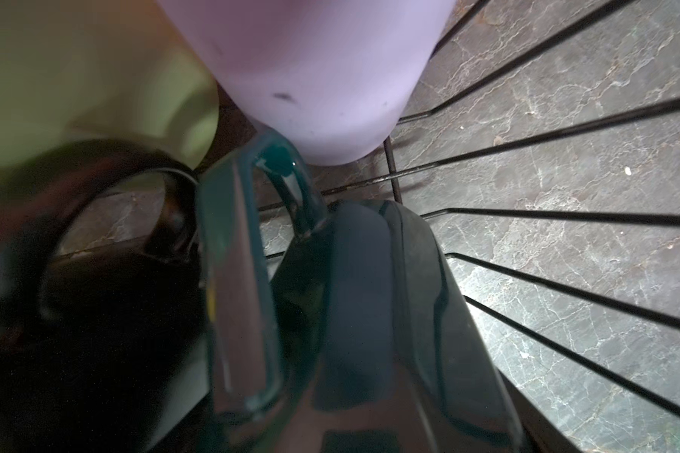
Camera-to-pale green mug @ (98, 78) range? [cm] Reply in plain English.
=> Estimated at 6.9 centimetres.
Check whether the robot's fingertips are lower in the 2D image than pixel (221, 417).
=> No.
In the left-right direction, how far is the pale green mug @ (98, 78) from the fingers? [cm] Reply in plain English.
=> 7.1 centimetres to the left or so.
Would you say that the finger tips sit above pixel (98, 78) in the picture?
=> No.
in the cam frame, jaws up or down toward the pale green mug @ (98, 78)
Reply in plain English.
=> I'd say up.
